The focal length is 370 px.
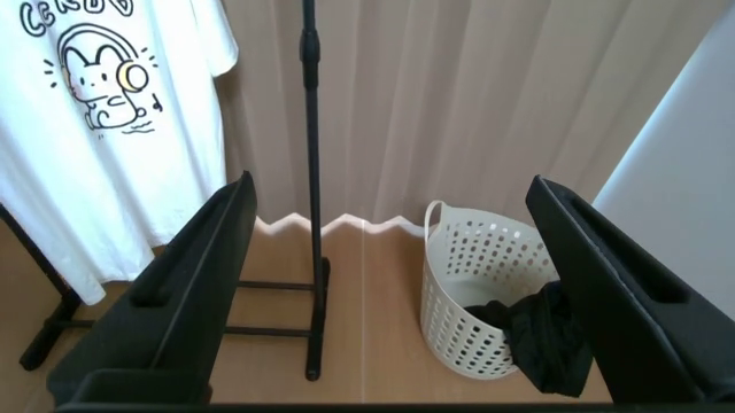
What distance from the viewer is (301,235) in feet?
4.168

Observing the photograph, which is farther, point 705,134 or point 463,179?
point 463,179

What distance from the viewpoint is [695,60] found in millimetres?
826

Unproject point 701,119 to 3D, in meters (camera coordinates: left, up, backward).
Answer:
(-0.758, 0.202, -0.828)

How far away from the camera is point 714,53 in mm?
790

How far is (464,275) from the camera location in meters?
1.168

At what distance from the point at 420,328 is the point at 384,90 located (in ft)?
2.315

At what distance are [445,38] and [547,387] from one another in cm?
89.0

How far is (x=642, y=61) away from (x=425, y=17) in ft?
1.889

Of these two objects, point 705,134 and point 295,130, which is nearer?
point 705,134

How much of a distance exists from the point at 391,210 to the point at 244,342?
717 mm

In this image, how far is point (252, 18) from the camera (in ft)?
2.954

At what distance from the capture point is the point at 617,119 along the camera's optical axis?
103.8 cm

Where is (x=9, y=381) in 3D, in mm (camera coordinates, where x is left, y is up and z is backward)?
(850, -411, -864)

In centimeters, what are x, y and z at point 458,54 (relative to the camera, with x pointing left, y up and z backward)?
(-25.7, 43.1, -102.8)

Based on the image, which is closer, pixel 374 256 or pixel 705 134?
pixel 705 134

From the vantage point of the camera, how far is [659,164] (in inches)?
36.70

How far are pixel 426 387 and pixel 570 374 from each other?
343mm

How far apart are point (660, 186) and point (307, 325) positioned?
39.44 inches

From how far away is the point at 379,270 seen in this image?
1.199m

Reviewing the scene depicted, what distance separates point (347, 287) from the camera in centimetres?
114.0
